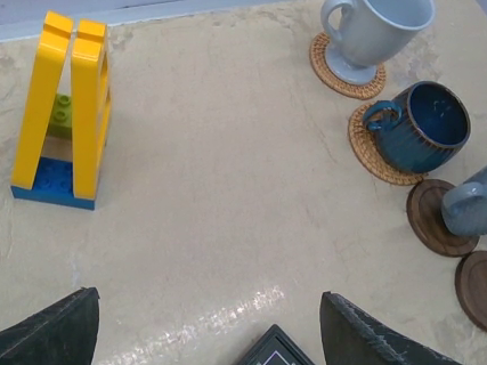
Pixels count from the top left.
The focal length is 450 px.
Q: Do you know how wide the dark teal cup @ [424, 108] is?
A: about 94 millimetres
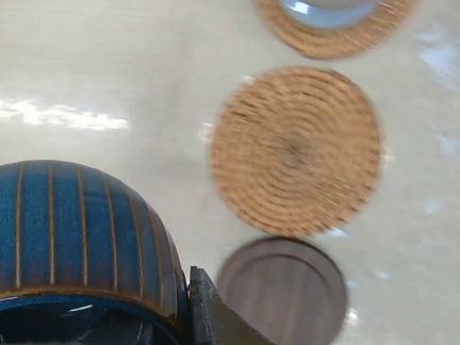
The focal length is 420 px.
Q: Do you know how wide the tan coaster @ [296, 145] is?
A: about 105 millimetres
